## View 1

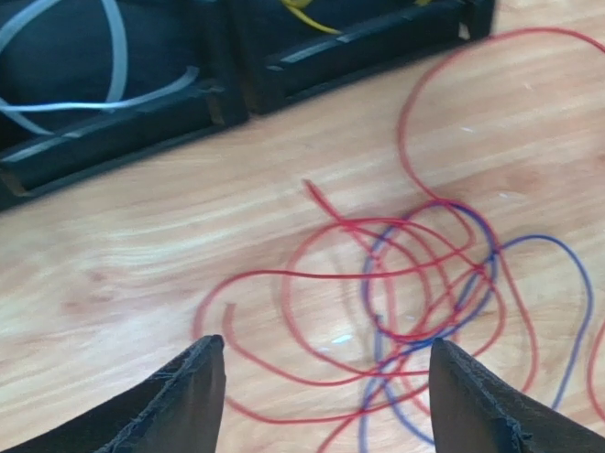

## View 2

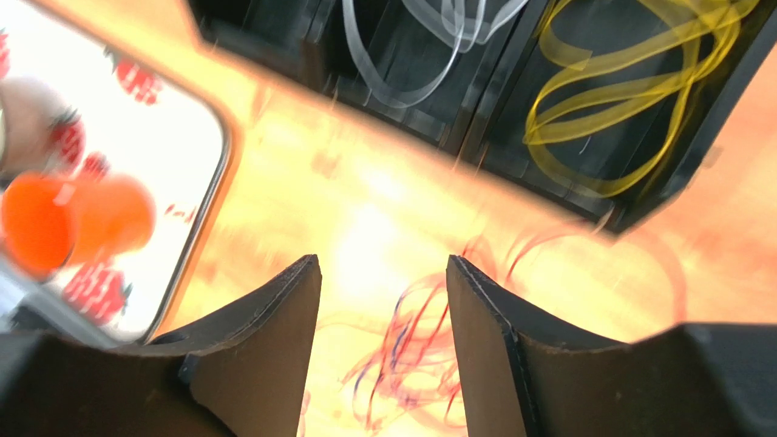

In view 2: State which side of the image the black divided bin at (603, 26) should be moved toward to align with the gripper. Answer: left
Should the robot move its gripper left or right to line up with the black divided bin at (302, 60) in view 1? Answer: left
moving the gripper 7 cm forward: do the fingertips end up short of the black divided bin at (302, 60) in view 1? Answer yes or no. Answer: yes
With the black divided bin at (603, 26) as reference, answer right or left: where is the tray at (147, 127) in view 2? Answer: left
